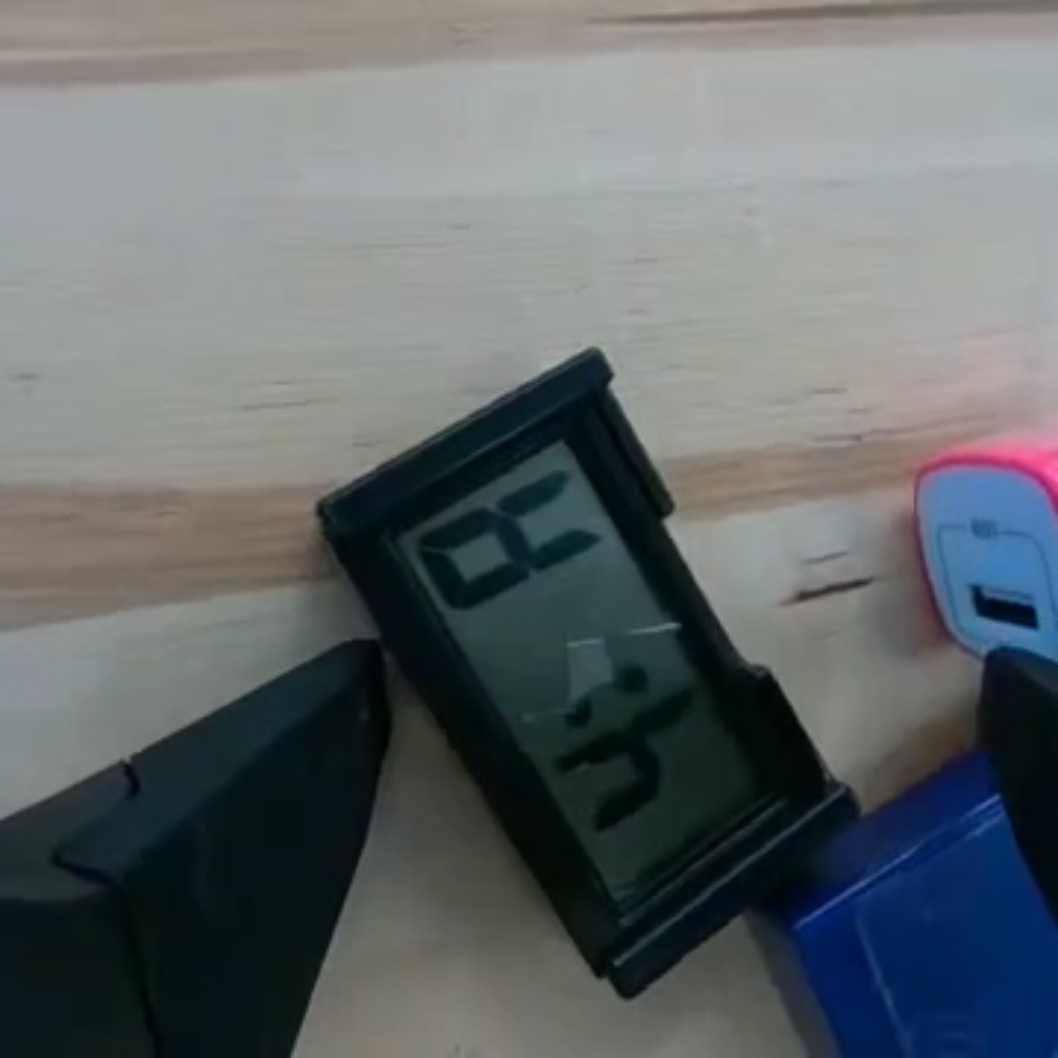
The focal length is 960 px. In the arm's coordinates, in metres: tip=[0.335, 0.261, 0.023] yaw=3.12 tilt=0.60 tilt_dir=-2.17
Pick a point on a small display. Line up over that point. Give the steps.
Small display: pixel (589, 706)
Spot straight below the gripper: (680, 702)
Error right in the image ≈ -0.012 m
Error up in the image ≈ 0.000 m
Image right, in the arm's axes = (cos(yaw), sin(yaw)) = (cos(3.12), sin(3.12)) = (-1.000, 0.022)
Image up, in the arm's axes = (-sin(yaw), cos(yaw)) = (-0.022, -1.000)
Move = error right × image right + error up × image up = -0.012 × (-1.000, 0.022) + 0.000 × (-0.022, -1.000) = (0.012, 0.000) m
New position = tip + move = (0.335, 0.261) + (0.012, 0.000) = (0.347, 0.261) m
Distance to move = √(0.012² + 0.000²) = 0.012 m
Lined up to begin with (within 0.02 m)? 0.012 < 0.02, so yes
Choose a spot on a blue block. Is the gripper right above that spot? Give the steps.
Blue block: pixel (938, 912)
Spot straight below the gripper: (680, 702)
Error right in the image ≈ 0.027 m
Error up in the image ≈ -0.023 m
Image right, in the arm's axes = (cos(yaw), sin(yaw)) = (cos(3.12), sin(3.12)) = (-1.000, 0.022)
Image up, in the arm's axes = (-sin(yaw), cos(yaw)) = (-0.022, -1.000)
Move = error right × image right + error up × image up = 0.027 × (-1.000, 0.022) + (-0.023) × (-0.022, -1.000) = (-0.026, 0.024) m
New position = tip + move = (0.335, 0.261) + (-0.026, 0.024) = (0.309, 0.285) m
Distance to move = √((-0.026)² + 0.024²) = 0.035 m
Lined up (within 0.02 m)? 0.035 ≥ 0.02, so no
